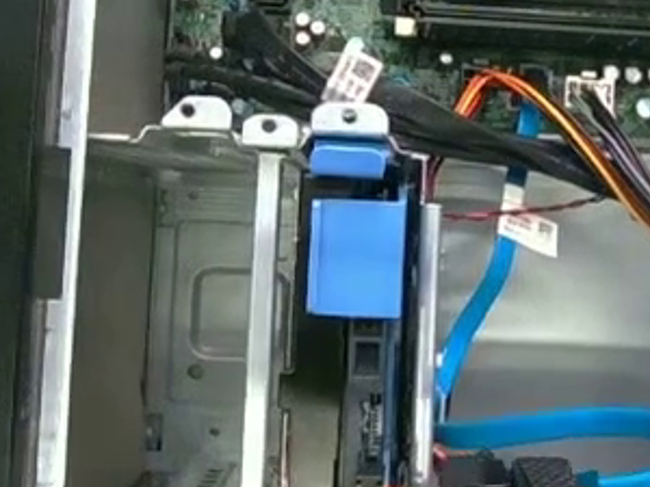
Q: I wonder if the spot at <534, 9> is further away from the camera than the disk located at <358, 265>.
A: yes
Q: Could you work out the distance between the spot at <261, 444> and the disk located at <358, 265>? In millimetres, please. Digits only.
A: 46
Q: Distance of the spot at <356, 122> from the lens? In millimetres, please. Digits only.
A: 193
